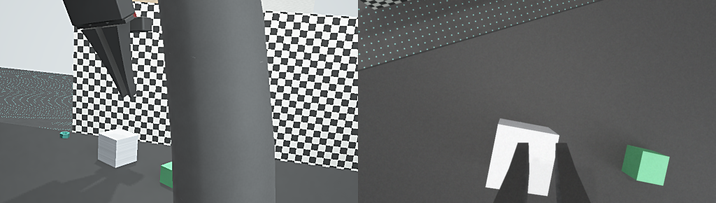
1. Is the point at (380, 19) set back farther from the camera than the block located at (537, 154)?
Yes.
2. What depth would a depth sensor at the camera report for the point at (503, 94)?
~20.7 centimeters.
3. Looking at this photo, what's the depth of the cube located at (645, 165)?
~19.9 centimeters.
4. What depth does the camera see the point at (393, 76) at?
~19.5 centimeters.
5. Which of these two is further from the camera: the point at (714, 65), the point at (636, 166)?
The point at (714, 65).
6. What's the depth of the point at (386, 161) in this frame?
~19.5 centimeters.
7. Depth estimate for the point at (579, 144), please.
~21.8 centimeters.
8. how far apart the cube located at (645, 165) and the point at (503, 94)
~14.1 centimeters.
